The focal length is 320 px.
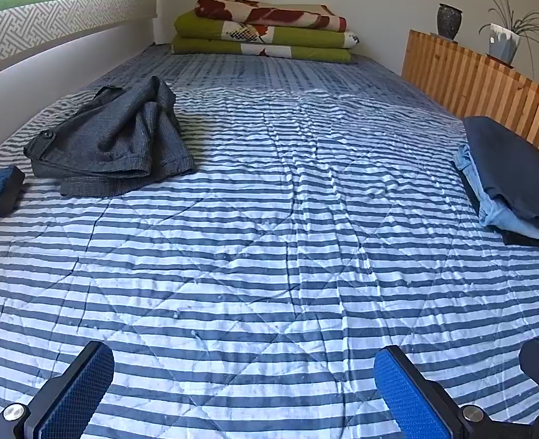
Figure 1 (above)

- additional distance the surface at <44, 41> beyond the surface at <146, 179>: 15.8cm
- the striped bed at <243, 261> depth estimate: 33.9cm
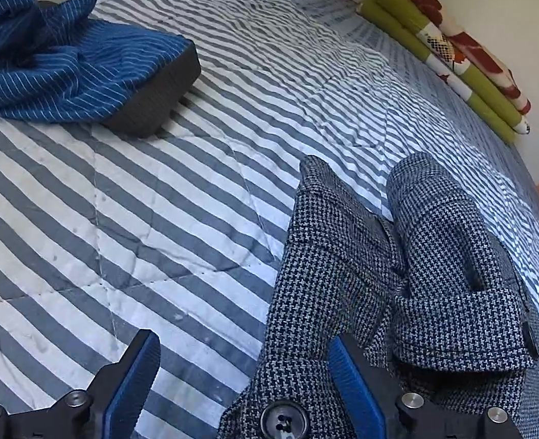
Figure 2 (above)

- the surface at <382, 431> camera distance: 6.1cm
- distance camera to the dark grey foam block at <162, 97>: 19.8cm
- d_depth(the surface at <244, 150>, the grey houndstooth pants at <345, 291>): 9.3cm
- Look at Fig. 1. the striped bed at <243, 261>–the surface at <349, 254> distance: 12.3cm
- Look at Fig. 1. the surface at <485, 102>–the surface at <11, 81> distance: 138.1cm
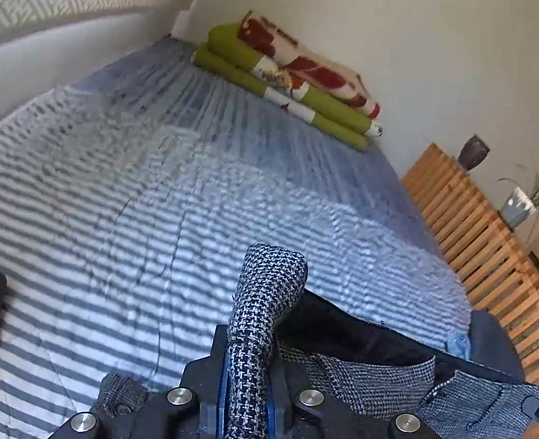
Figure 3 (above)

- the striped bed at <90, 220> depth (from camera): 38.0cm
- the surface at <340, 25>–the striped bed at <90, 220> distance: 160.2cm
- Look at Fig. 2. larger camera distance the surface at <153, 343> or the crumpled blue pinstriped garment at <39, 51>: the crumpled blue pinstriped garment at <39, 51>
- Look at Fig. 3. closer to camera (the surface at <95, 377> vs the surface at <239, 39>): the surface at <95, 377>
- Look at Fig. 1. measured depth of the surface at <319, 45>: 131.2cm
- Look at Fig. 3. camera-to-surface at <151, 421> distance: 6.0cm
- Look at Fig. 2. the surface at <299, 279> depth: 13.2cm
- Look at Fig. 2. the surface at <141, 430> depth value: 10.5cm
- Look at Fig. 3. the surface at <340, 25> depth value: 141.8cm
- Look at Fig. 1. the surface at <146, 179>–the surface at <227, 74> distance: 74.4cm
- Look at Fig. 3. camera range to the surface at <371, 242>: 75.3cm
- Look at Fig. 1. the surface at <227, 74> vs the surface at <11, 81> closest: the surface at <11, 81>
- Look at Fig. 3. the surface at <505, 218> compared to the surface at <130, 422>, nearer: the surface at <130, 422>
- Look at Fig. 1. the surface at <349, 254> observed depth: 35.8cm
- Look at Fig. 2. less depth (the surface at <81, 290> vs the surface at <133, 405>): the surface at <133, 405>
